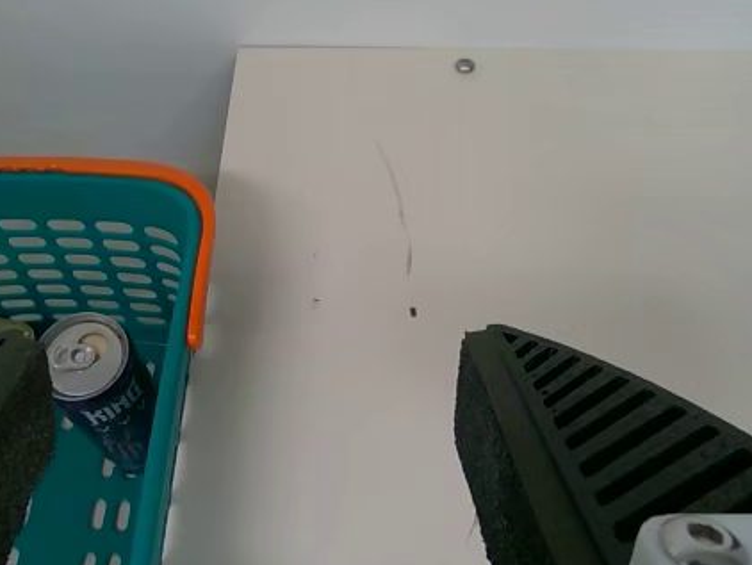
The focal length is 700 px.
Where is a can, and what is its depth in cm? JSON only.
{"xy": [100, 380], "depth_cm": 38.4}
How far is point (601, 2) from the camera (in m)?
0.474
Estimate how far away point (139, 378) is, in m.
0.410
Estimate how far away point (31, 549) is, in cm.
48.7
